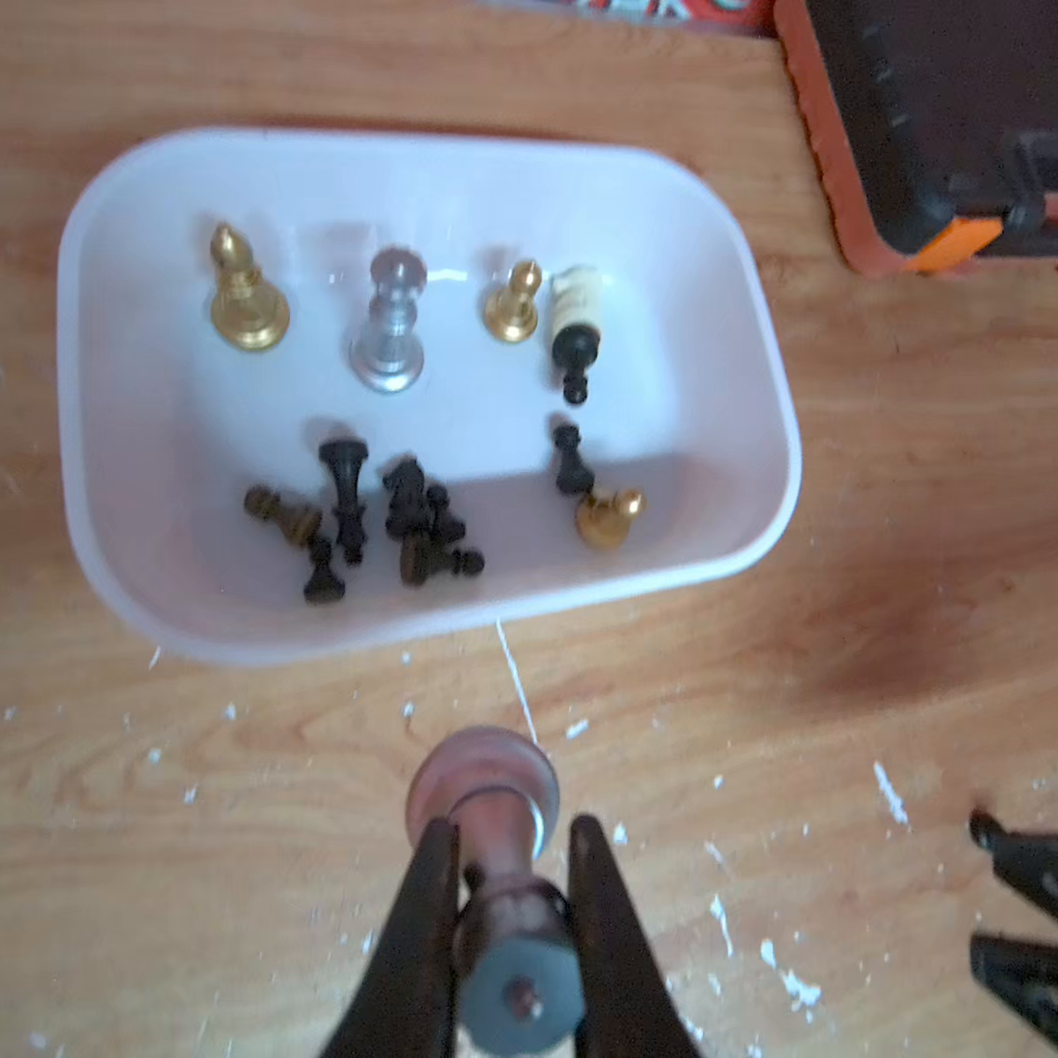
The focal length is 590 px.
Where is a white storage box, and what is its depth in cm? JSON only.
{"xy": [131, 412], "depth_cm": 20.3}
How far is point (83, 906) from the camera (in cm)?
19.6
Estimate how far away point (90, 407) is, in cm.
17.2
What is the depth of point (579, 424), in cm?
27.7
